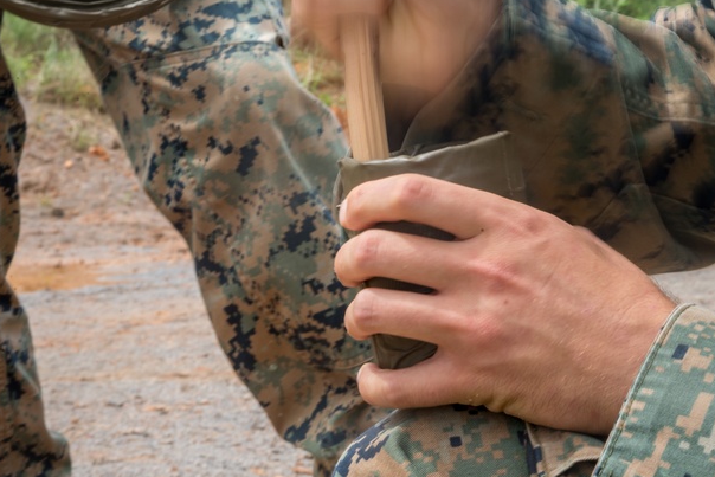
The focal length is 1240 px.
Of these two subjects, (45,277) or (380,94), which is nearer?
(380,94)

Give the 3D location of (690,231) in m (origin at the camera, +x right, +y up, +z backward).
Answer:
(0.37, 0.01, -1.37)

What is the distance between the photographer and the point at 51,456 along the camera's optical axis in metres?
2.36

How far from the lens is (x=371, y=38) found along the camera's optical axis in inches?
42.6

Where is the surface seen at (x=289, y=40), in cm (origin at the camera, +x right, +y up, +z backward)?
(-12, 34, -212)

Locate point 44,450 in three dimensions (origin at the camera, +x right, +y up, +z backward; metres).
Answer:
(-0.58, -0.39, -2.34)

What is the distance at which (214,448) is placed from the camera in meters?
3.18

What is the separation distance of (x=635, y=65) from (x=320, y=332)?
3.35 feet

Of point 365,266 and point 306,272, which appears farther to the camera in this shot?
point 306,272

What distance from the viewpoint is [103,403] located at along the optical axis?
141 inches

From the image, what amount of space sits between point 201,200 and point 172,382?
67.0 inches

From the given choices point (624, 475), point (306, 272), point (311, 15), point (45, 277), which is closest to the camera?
point (624, 475)

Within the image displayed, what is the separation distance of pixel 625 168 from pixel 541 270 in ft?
1.21

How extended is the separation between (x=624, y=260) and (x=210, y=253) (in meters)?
1.31

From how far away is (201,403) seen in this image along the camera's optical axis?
11.8 feet

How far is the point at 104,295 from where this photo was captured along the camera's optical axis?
5.13 meters

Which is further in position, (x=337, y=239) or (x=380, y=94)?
(x=337, y=239)

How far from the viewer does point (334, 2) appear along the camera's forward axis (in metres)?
1.04

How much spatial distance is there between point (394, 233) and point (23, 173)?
650 cm

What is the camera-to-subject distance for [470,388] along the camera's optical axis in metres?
0.94

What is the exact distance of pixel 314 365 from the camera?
7.32 ft

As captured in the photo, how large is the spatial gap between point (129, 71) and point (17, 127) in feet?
1.07

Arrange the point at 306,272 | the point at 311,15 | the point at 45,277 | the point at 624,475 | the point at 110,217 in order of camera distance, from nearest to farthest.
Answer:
the point at 624,475 → the point at 311,15 → the point at 306,272 → the point at 45,277 → the point at 110,217
